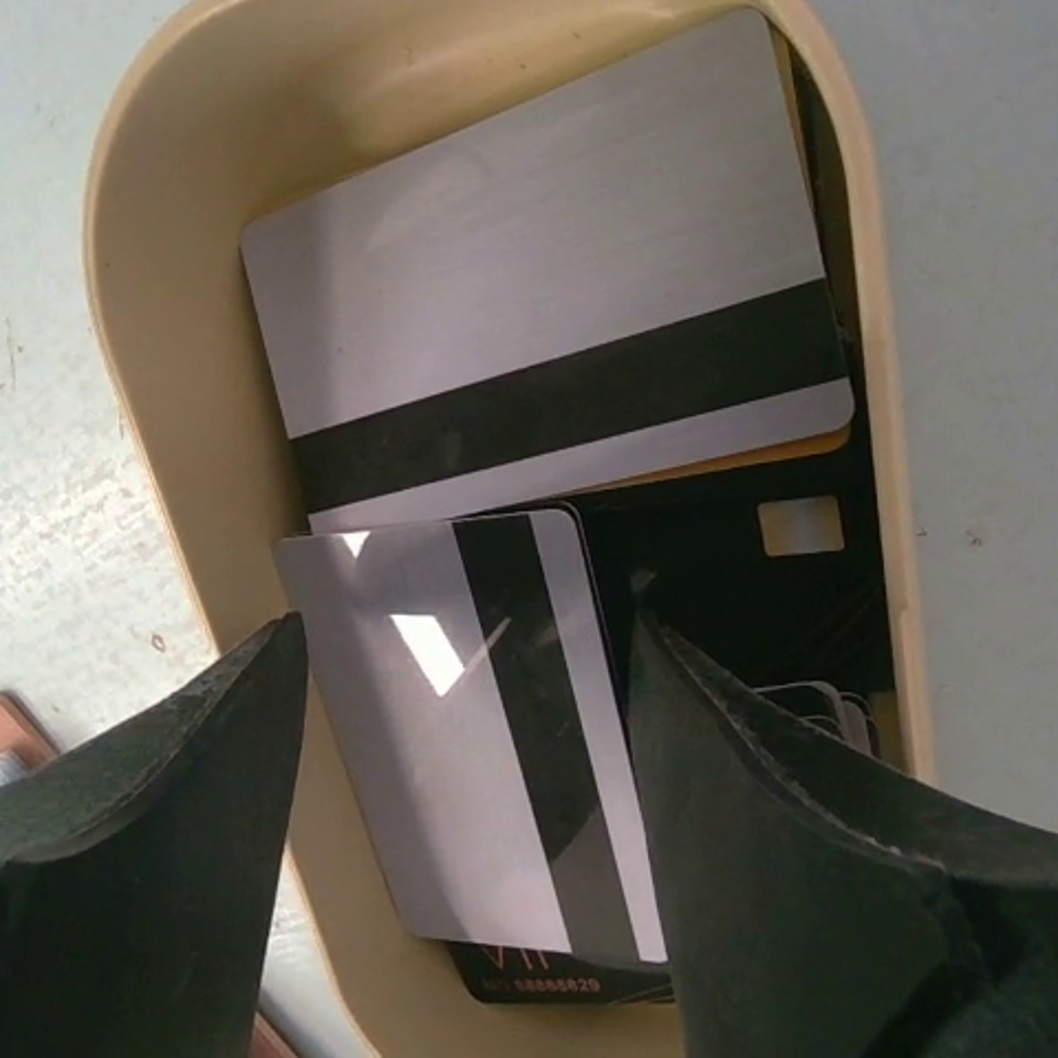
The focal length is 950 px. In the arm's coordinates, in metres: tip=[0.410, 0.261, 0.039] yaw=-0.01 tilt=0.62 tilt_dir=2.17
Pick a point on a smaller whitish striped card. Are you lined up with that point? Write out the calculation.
Smaller whitish striped card: pixel (444, 605)
Spot straight below the gripper: (474, 625)
Error right in the picture ~ -0.005 m
Error up in the picture ~ 0.003 m
Picture right, in the arm's axes = (cos(yaw), sin(yaw)) = (cos(-0.01), sin(-0.01)) = (1.000, -0.010)
Picture up, in the arm's axes = (-sin(yaw), cos(yaw)) = (0.010, 1.000)
Move = error right * picture right + error up * picture up = -0.005 * (1.000, -0.010) + 0.003 * (0.010, 1.000) = (-0.005, 0.003) m
Goal = tip + move = (0.410, 0.261) + (-0.005, 0.003) = (0.405, 0.264) m
Distance to move = sqrt((-0.005)**2 + 0.003**2) = 0.006 m
Lined up (within 0.02 m)? 0.006 < 0.02, so yes
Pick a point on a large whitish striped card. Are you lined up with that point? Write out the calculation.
Large whitish striped card: pixel (541, 298)
Spot straight below the gripper: (474, 625)
Error right in the picture ~ 0.008 m
Error up in the picture ~ 0.052 m
Picture right, in the arm's axes = (cos(yaw), sin(yaw)) = (cos(-0.01), sin(-0.01)) = (1.000, -0.010)
Picture up, in the arm's axes = (-sin(yaw), cos(yaw)) = (0.010, 1.000)
Move = error right * picture right + error up * picture up = 0.008 * (1.000, -0.010) + 0.052 * (0.010, 1.000) = (0.009, 0.052) m
Goal = tip + move = (0.410, 0.261) + (0.009, 0.052) = (0.419, 0.313) m
Distance to move = sqrt(0.009**2 + 0.052**2) = 0.053 m
Lined up (within 0.02 m)? 0.053 >= 0.02, so no
